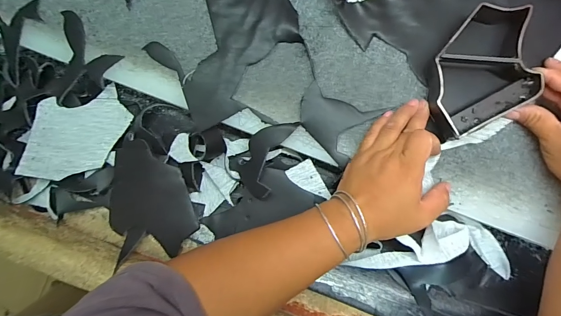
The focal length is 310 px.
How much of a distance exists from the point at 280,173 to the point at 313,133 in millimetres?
62

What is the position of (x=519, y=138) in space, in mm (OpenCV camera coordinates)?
(270, -22, 344)

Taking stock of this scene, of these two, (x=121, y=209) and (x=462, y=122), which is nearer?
(x=462, y=122)

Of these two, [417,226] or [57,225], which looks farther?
[57,225]

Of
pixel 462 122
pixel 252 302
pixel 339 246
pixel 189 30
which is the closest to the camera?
pixel 252 302

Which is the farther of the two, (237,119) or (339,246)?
(237,119)

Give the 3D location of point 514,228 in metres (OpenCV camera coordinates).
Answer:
(0.261, 0.078, 0.343)

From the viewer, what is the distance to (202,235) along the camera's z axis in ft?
1.226

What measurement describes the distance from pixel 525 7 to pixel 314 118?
9.62 inches

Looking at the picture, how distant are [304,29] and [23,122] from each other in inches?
14.32

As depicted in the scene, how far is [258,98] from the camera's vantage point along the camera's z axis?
1.200 ft

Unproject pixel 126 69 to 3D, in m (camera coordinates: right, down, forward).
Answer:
(-0.182, -0.105, 0.371)

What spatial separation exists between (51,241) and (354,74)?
389 mm

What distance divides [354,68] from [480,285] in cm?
30.3

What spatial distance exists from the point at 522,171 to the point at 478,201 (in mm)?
60

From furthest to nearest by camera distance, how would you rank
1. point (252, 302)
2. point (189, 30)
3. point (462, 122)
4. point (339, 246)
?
point (189, 30)
point (462, 122)
point (339, 246)
point (252, 302)

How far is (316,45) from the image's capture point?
358mm

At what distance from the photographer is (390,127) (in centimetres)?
33.0

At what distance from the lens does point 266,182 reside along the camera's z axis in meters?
0.371

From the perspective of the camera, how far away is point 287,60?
14.08 inches

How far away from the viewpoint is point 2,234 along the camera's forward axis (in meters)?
0.343

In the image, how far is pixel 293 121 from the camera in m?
0.355

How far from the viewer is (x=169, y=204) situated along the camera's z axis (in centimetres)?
37.4
